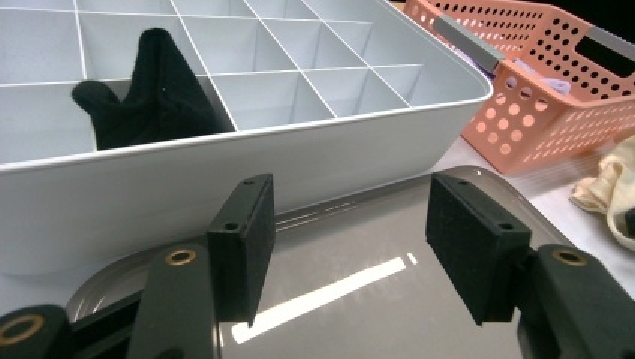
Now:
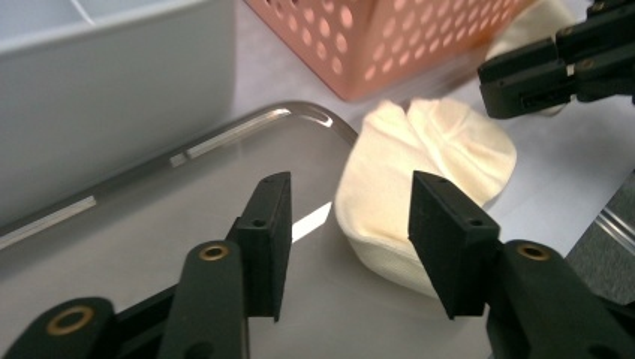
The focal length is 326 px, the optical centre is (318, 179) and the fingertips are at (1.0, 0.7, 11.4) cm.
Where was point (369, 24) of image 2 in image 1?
[547, 127]
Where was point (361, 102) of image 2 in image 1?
[512, 177]
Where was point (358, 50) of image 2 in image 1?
[531, 141]
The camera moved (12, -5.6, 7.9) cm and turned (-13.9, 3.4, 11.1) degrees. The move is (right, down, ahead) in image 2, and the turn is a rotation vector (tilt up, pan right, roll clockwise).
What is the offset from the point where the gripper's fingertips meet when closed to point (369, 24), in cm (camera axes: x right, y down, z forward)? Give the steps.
Same point in image 1: (547, 127)
Lens distortion: small
With the camera's turn undone = (547, 127) rotated by (13.9, -3.4, -11.1) degrees = (515, 0)
Parallax in x = 515 - 369 = 146 px
Pixels from centre = 515 - 318 = 197 px
Depth = (focal length * move right - pixels from centre * move ahead) / parallax = (326 * 12 - 197 * 7.9) / 146 = (3912 - 1556.3) / 146 = 2355.7 / 146 = 16.1 cm
Right of the camera = (x - centre x) * depth / focal length = (369 - 318) * 16.1 / 326 = 2.5 cm
Down from the camera = (y - centre y) * depth / focal length = (24 - 179) * 16.1 / 326 = -7.7 cm
From the fingertips = (right, down, depth) - fingertips = (2.5, -7.7, 16.1) - (1.0, 0.7, 11.4) = (1.5, -8.4, 4.7) cm
Between the fingers? no
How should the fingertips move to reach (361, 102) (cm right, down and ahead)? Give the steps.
Same point in image 1: (512, 177)
Lens distortion: small
With the camera's turn undone = (512, 177) rotated by (13.9, -3.4, -11.1) degrees = (483, 61)
Parallax in x = 483 - 361 = 122 px
Pixels from centre = 483 - 318 = 165 px
Depth = (focal length * move right - pixels from centre * move ahead) / parallax = (326 * 12 - 165 * 7.9) / 122 = (3912 - 1303.5) / 122 = 2608.5 / 122 = 21.4 cm
Right of the camera = (x - centre x) * depth / focal length = (361 - 318) * 21.4 / 326 = 2.8 cm
Down from the camera = (y - centre y) * depth / focal length = (102 - 179) * 21.4 / 326 = -5.1 cm
From the fingertips = (right, down, depth) - fingertips = (2.8, -5.1, 21.4) - (1.0, 0.7, 11.4) = (1.8, -5.8, 10.0) cm
Between the fingers? no
